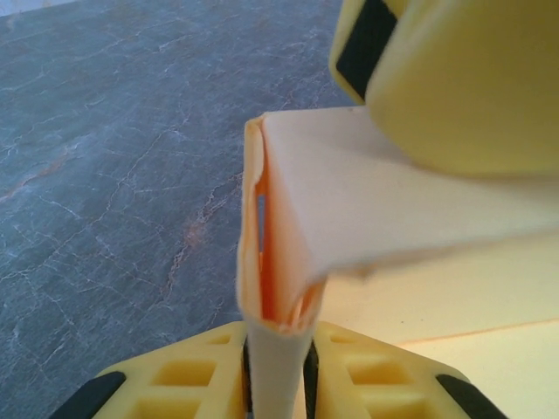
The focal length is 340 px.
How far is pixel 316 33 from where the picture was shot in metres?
0.327

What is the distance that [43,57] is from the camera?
0.281 meters

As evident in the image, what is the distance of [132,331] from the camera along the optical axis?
0.136 meters

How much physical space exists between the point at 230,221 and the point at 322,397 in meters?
0.119

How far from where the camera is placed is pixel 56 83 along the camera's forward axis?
0.837 ft

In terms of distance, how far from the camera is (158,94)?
0.249 meters

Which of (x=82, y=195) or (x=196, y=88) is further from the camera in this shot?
(x=196, y=88)

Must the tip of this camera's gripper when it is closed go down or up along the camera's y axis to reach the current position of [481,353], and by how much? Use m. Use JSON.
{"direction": "down", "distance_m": 0.021}

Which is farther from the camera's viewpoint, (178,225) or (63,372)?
(178,225)

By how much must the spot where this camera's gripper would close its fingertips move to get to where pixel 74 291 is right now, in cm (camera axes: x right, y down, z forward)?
(-8.8, 0.0, 5.3)

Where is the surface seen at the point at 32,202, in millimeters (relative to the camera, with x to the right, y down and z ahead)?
(-127, -4, 178)

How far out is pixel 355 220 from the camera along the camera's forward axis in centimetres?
6.6

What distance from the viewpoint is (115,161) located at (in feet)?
0.658

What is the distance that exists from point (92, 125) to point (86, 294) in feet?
0.412

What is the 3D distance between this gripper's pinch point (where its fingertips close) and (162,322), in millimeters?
66

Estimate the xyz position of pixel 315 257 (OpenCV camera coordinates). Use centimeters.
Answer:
(0.7, 0.8, 6.1)

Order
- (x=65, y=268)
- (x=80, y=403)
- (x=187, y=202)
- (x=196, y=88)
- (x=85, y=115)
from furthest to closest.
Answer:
(x=196, y=88), (x=85, y=115), (x=187, y=202), (x=65, y=268), (x=80, y=403)

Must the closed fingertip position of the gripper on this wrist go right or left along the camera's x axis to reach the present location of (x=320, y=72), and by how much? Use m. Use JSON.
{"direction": "right", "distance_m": 0.035}

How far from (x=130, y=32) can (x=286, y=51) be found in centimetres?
14.8

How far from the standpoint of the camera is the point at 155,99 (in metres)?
0.244

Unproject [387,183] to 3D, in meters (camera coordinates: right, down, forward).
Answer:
(0.023, -0.006, 0.072)

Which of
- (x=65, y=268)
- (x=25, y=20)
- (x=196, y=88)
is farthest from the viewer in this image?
(x=25, y=20)

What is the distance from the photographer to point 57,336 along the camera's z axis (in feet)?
0.439

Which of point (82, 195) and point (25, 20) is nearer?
point (82, 195)

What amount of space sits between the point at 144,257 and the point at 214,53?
0.207 metres

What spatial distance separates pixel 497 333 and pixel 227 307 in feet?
0.360
